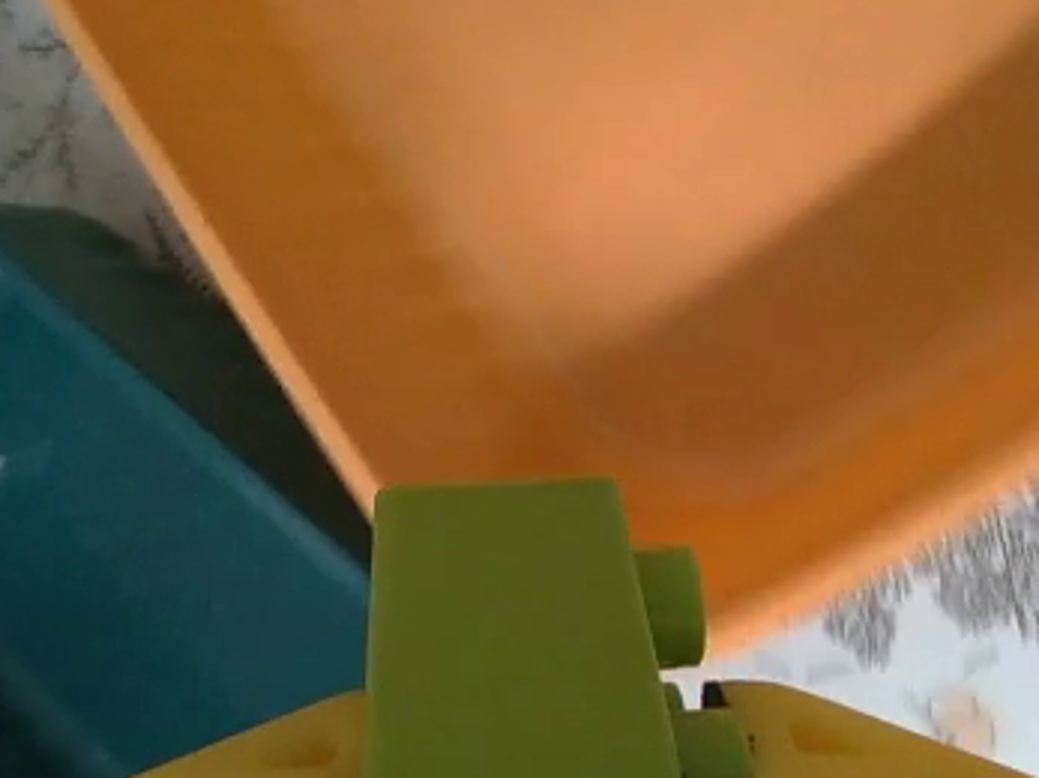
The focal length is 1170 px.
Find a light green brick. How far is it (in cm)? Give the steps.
Pixel: (510, 734)
Edge pixels: (366, 751), (747, 751)
Span in the image = 747 - 366 = 381 px
True span: about 2.4 cm
Depth = focal length * true span / span in the image = 1170 * 2.4 / 381 = 7.4 cm
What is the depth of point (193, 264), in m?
0.303
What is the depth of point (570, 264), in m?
0.255
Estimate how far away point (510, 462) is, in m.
0.239
